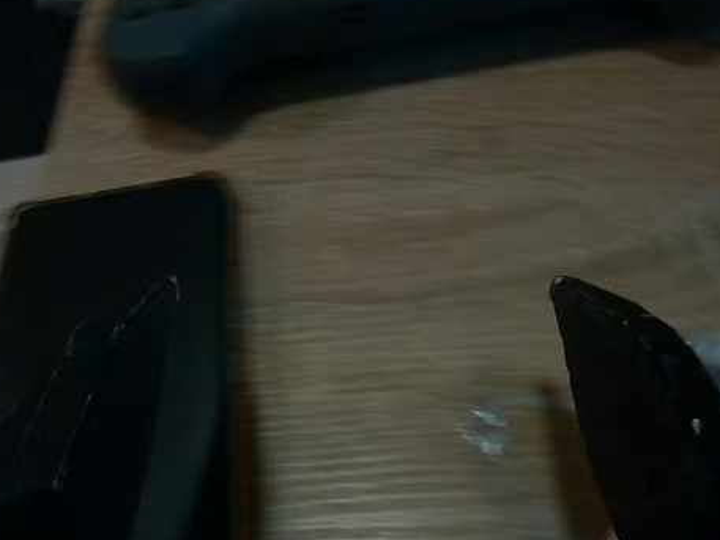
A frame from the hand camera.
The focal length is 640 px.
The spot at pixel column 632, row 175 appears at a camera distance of 7.0 inches.
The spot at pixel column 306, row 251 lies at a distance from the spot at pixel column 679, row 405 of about 4.4 inches.
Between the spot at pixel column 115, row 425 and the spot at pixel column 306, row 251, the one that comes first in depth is the spot at pixel column 115, row 425.
